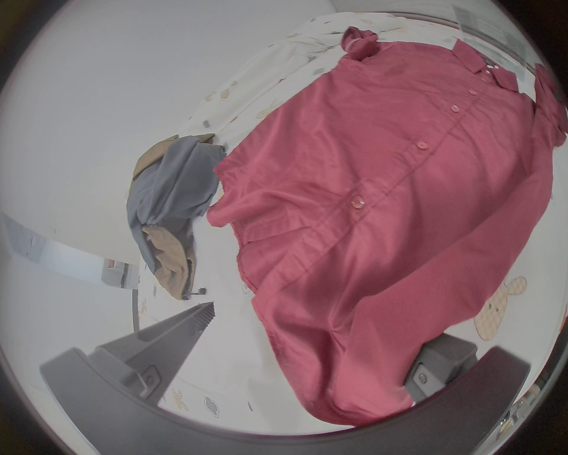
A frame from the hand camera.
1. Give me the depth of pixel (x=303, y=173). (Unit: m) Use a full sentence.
Measured from the camera, pixel (x=303, y=173) is 0.194 meters away.
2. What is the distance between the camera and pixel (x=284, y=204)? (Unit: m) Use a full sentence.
Measured from the camera, pixel (x=284, y=204) is 0.168 meters away.
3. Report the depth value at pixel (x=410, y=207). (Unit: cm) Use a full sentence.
The distance between the lens and pixel (x=410, y=207) is 11.5 centimeters.
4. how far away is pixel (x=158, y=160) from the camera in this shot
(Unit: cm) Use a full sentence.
Pixel (x=158, y=160) has a depth from the camera of 30.8 centimeters.
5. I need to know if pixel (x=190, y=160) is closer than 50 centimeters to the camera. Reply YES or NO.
YES.
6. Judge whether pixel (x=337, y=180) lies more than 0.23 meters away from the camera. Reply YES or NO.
NO.
